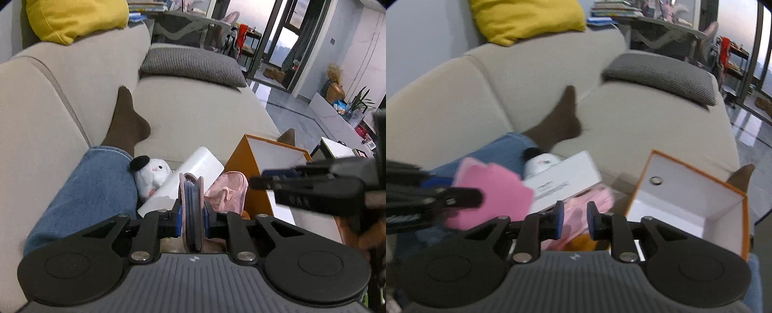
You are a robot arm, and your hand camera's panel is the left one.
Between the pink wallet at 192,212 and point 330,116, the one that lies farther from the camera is point 330,116.
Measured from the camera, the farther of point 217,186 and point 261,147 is point 261,147.
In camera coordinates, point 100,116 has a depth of 41 cm.
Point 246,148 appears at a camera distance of 36 cm.
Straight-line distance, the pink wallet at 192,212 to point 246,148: 26 cm.
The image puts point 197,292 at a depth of 5 cm.
